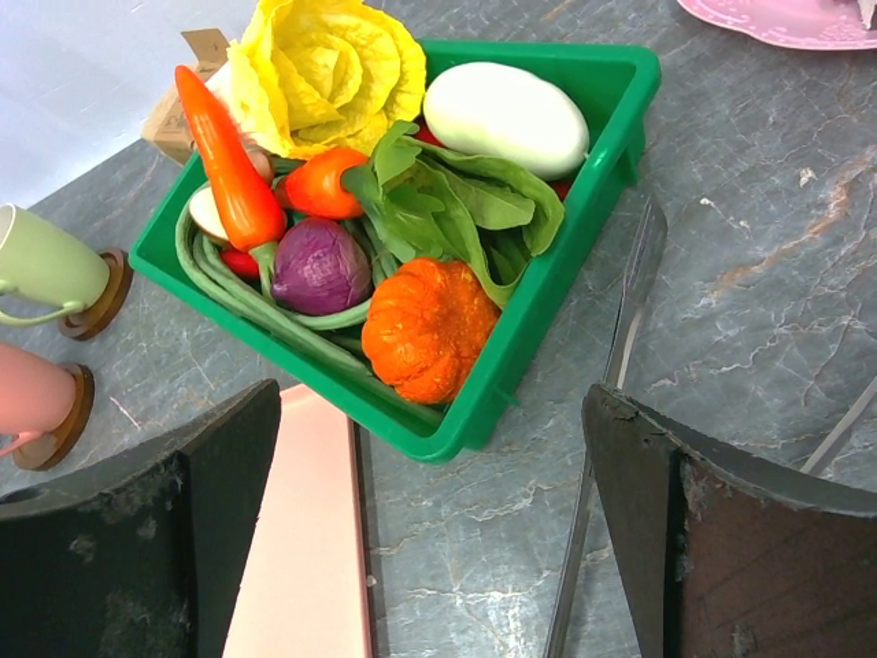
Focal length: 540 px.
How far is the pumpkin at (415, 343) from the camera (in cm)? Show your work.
Real span ~ 7.5 cm
Edges: (392, 387), (458, 263)
Span in the image = sqrt((458 - 392)**2 + (387 - 263)**2) = 140 px
Distance from the camera = focal length * real span / span in the image = 540 * 7.5 / 140 = 28.9 cm
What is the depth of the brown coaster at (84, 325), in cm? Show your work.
Real span ~ 10.4 cm
Edges: (73, 339), (126, 255)
Span in the image = sqrt((126 - 73)**2 + (339 - 255)**2) = 99 px
Distance from the camera = focal length * real span / span in the image = 540 * 10.4 / 99 = 56.7 cm
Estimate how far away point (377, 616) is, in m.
0.300
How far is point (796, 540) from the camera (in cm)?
6.4
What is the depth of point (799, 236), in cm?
27.2
